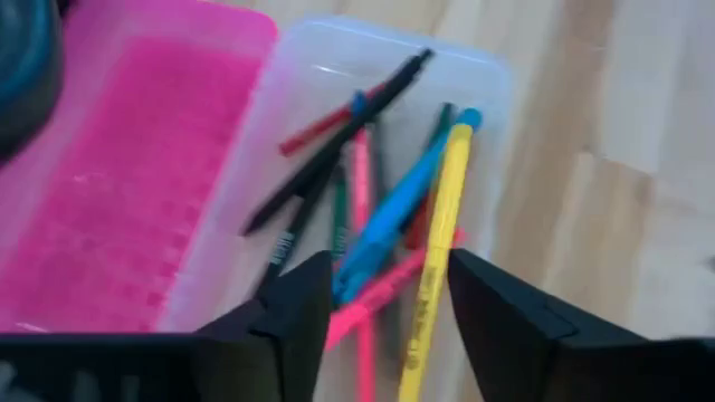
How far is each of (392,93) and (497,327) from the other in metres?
0.158

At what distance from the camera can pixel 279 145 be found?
0.215 metres

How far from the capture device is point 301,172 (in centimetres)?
20.4

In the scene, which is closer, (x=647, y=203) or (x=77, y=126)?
(x=647, y=203)

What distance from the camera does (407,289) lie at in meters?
0.191

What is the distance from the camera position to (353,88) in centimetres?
23.1

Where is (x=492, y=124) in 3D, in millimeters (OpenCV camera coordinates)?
(83, -50, 227)

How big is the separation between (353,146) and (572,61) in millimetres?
161

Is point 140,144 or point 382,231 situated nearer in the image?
point 382,231

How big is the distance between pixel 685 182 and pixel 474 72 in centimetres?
14.1

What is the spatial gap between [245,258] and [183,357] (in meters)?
0.173

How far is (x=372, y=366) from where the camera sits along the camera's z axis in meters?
0.179

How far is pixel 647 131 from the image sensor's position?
22.1 cm

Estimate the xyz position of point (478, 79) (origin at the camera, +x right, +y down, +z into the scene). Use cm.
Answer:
(6.9, -7.2, 20.9)

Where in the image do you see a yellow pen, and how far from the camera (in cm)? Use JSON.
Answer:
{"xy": [435, 251], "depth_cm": 18.3}

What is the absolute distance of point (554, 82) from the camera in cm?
23.5

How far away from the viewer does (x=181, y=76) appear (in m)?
0.242

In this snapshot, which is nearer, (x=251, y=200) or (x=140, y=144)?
(x=251, y=200)
